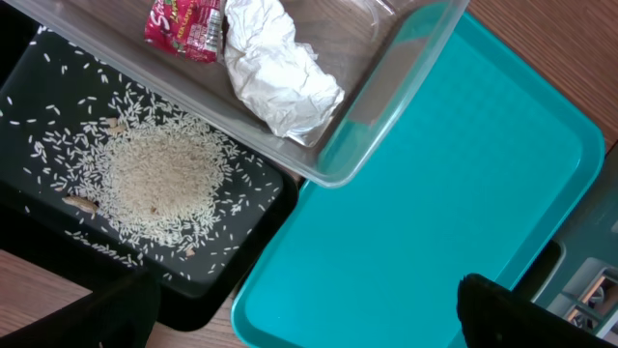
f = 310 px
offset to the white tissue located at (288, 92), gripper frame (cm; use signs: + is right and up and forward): [-1.8, +2.0, +19.0]
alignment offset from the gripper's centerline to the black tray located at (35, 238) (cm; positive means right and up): [-25.1, -10.4]
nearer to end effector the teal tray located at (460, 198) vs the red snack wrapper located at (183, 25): red snack wrapper
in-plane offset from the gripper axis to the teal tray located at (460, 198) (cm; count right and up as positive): [+17.4, -11.3]
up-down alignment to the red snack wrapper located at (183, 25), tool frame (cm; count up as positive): +7.0
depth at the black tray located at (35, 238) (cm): 28.3
